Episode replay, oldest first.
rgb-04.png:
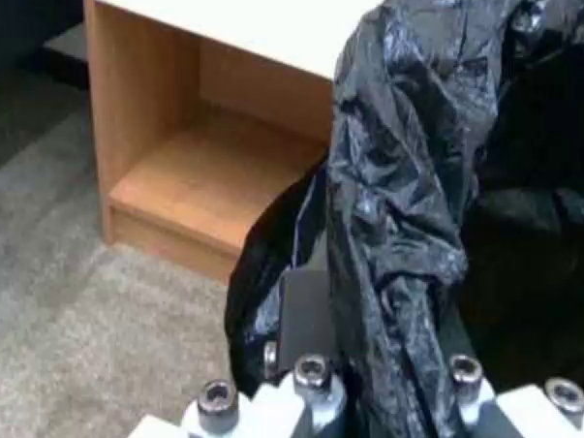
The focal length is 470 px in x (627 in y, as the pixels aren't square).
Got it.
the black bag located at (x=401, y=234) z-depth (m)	0.100
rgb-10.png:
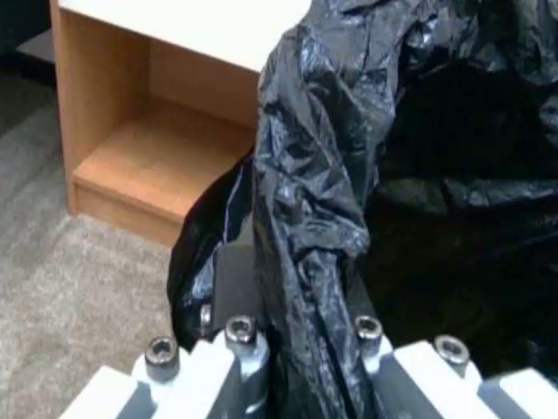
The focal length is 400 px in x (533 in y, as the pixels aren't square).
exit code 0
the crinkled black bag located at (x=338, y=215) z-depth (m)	0.103
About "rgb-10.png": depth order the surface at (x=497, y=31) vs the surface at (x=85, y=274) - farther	surface at (x=85, y=274)
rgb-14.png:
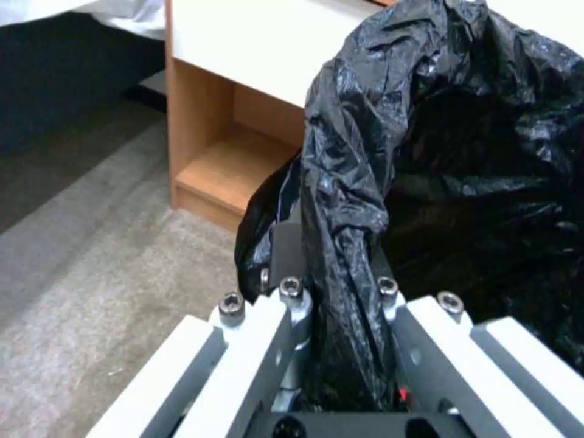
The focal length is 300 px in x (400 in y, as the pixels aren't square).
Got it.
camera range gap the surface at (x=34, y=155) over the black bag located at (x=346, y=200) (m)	0.626
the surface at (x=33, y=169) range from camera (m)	0.695
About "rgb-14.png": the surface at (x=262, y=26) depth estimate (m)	0.483
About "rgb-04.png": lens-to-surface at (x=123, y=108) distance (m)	0.675
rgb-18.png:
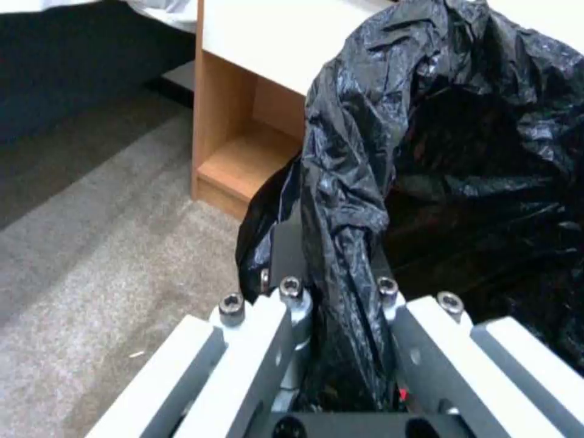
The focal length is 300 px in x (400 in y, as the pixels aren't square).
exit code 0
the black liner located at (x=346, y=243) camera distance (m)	0.095
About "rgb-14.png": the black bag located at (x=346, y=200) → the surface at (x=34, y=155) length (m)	0.908
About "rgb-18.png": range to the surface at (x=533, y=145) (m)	0.155
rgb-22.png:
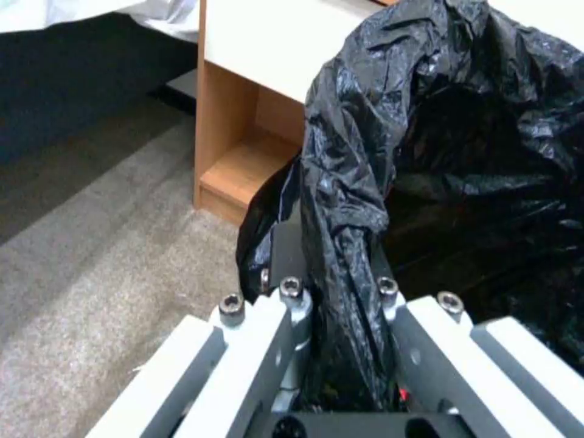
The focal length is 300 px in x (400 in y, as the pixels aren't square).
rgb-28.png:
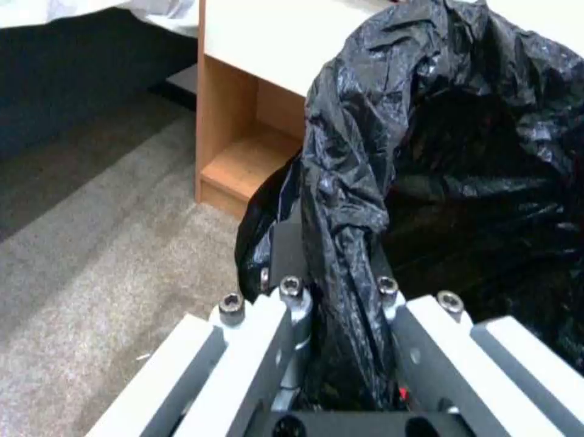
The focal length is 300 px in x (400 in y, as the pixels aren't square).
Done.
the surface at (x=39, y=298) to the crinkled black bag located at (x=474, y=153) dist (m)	0.630
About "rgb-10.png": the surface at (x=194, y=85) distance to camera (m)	0.860
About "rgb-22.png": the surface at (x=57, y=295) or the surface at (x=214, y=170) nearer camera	surface at (x=57, y=295)
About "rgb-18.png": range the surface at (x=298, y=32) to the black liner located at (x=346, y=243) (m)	0.462
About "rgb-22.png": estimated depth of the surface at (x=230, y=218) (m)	0.710
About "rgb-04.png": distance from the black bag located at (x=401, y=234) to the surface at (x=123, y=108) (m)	0.640
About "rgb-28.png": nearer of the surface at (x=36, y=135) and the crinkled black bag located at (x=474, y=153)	crinkled black bag located at (x=474, y=153)
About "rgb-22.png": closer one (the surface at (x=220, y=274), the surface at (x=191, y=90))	surface at (x=220, y=274)
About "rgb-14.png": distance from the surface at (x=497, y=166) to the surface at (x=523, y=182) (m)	0.016
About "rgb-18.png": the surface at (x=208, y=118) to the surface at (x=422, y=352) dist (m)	0.651
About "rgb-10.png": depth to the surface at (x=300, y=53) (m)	0.120
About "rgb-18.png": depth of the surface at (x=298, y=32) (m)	0.492
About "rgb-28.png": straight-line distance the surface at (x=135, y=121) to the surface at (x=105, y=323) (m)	0.550
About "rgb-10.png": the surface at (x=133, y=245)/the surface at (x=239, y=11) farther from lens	surface at (x=133, y=245)
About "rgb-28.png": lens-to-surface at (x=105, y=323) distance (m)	0.492
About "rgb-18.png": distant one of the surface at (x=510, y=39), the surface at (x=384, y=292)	surface at (x=510, y=39)
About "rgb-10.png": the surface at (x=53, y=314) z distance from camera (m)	0.534
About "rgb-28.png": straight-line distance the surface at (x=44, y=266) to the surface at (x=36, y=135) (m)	0.189
